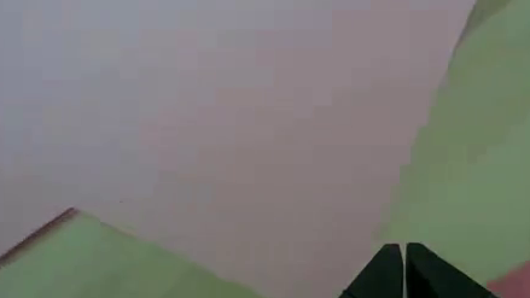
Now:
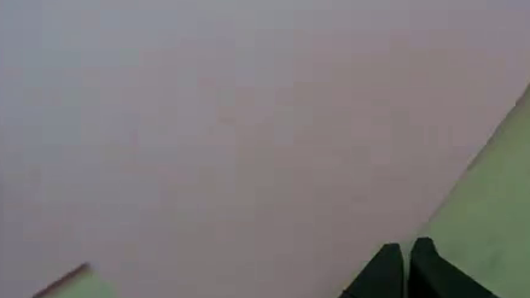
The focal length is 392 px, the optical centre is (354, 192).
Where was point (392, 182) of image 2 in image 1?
[288, 146]
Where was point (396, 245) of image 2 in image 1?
on the gripper
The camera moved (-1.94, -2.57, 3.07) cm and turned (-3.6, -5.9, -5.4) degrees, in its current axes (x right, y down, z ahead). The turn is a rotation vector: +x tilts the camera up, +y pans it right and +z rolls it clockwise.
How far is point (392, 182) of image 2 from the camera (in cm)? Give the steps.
Same point in image 1: (288, 146)
Lens distortion: small
With the camera's turn undone = (288, 146) rotated by (3.6, 5.9, 5.4) degrees = (334, 117)
Parallax in y = 117 − 182 = -65 px
Pixels from centre = 117 − 192 = -75 px
Depth = (focal length × move down − pixels from centre × move ahead) ÷ parallax = (392 × (-2.57) − (-75) × 3.07) ÷ (-65) = (-1007.44 − (-230.25)) ÷ (-65) = -777.19 ÷ (-65) = 12.0 cm
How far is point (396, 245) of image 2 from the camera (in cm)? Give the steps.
Same point in image 1: it moves with the camera, so can't triangulate
Depth by eye ≈ 9.9 cm
